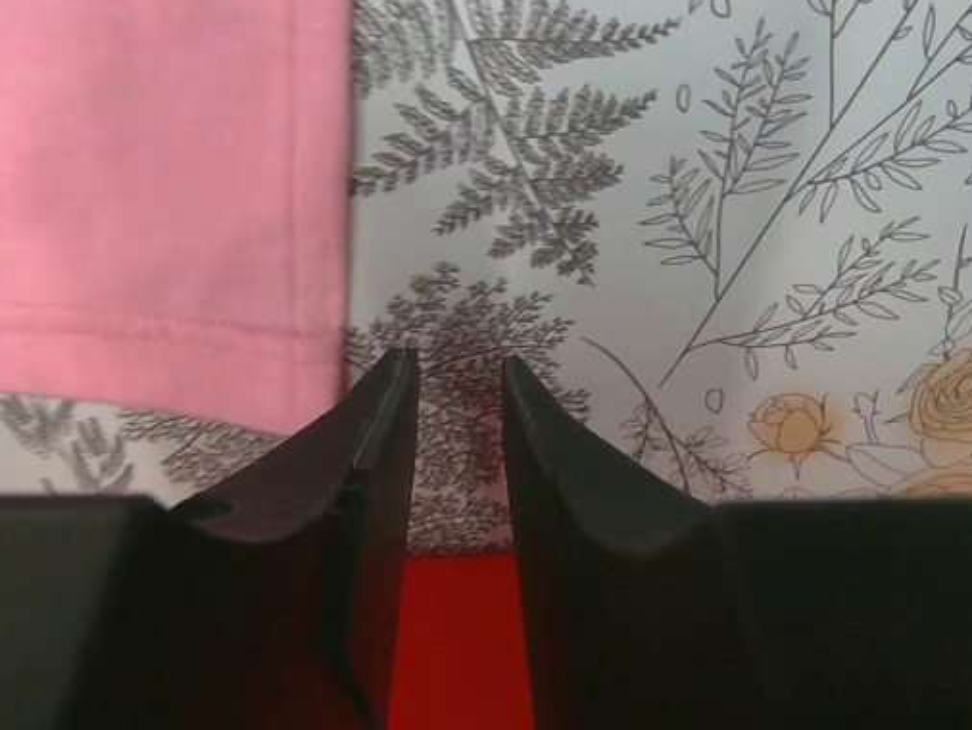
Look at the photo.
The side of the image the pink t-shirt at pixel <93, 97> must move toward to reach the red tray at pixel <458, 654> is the right.
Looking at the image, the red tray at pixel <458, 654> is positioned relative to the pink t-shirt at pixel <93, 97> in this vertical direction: down.
